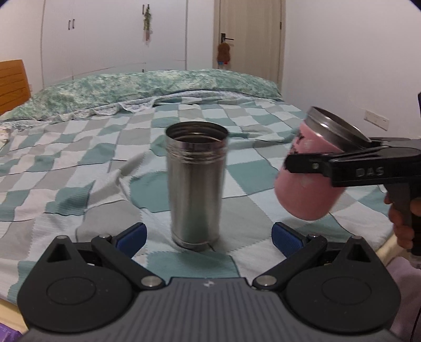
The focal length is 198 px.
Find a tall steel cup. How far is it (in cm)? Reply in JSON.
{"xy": [195, 183], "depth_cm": 18.4}
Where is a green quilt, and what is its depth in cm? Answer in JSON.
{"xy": [158, 86], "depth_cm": 91.1}
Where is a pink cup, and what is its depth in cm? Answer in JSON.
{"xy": [309, 181], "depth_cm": 17.5}
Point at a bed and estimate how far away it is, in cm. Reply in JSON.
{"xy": [78, 168], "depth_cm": 40.2}
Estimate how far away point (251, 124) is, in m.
0.70
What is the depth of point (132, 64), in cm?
172.9
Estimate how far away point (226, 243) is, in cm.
24.8
